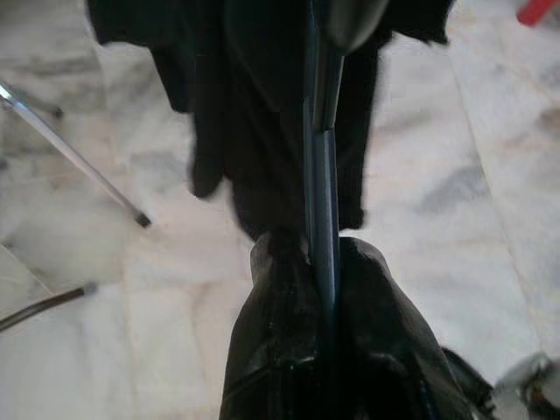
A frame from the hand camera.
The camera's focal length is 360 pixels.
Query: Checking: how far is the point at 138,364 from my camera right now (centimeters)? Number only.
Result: 72.1
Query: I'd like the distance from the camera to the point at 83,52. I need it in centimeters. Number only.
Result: 98.7
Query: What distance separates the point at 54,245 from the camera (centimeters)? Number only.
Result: 81.9
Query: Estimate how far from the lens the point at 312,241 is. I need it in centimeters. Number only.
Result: 7.5
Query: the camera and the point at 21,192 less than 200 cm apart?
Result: Yes.
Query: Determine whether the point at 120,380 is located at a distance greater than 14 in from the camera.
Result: Yes.
